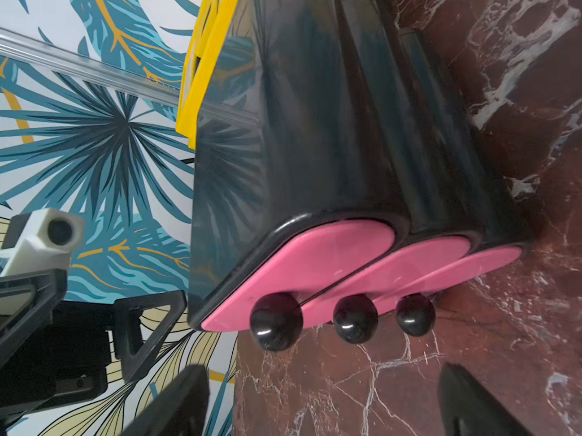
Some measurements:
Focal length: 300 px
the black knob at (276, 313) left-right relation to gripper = Left
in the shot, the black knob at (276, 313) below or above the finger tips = Above
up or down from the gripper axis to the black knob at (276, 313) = Down
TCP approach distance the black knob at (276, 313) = 54 millimeters
